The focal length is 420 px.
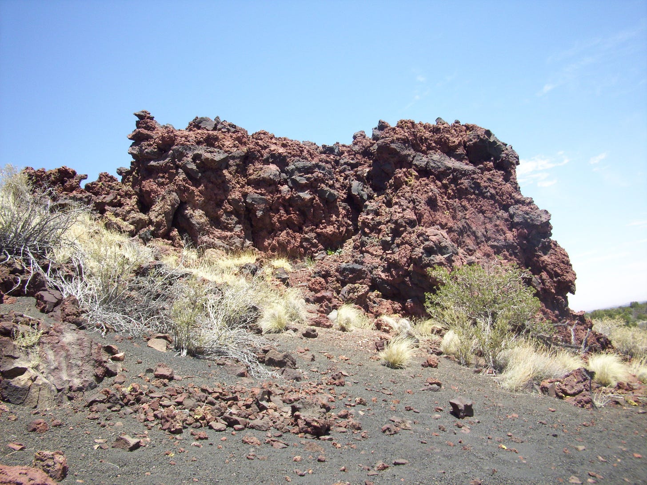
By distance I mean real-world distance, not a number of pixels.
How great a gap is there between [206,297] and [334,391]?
2.90 m

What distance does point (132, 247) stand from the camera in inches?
337

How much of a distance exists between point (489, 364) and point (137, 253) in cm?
662

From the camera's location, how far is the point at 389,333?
28.2ft

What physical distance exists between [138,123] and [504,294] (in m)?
11.0

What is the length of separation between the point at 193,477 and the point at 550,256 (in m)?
10.00

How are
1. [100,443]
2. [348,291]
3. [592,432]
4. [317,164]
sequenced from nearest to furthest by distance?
[100,443] < [592,432] < [348,291] < [317,164]

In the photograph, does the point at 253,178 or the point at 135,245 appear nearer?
the point at 135,245

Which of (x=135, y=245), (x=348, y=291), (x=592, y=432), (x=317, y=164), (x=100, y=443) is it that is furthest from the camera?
(x=317, y=164)

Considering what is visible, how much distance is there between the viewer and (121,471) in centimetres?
315

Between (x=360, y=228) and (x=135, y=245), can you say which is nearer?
(x=135, y=245)

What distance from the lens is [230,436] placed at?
4.03 meters

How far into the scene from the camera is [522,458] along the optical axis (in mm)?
4156

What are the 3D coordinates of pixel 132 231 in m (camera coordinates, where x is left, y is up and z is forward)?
(4.94, 0.29, 10.84)

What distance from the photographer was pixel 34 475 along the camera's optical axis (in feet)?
8.80

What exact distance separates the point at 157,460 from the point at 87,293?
3.79 metres

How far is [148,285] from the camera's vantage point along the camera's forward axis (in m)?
7.00

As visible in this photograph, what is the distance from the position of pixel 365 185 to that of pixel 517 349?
6453 millimetres

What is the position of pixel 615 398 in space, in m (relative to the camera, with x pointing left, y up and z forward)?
(-4.62, -2.47, 6.64)

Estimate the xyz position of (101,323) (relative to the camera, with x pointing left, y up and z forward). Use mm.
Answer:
(3042, -1103, 5734)

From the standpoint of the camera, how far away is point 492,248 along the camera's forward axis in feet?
34.7

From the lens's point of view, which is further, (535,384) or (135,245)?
(135,245)

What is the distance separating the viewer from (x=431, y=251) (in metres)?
9.29
